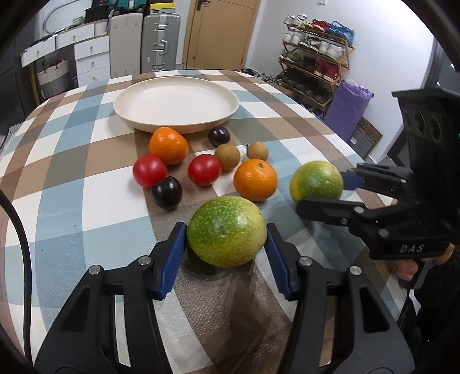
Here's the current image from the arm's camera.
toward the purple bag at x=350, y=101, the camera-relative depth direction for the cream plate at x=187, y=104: farther
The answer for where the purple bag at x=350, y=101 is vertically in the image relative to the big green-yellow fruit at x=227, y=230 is up.
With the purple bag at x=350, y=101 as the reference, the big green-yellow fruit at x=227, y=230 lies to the left in the picture.
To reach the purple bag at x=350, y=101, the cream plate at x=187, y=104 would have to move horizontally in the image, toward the right.
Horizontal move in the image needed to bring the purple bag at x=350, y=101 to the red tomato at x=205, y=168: left.
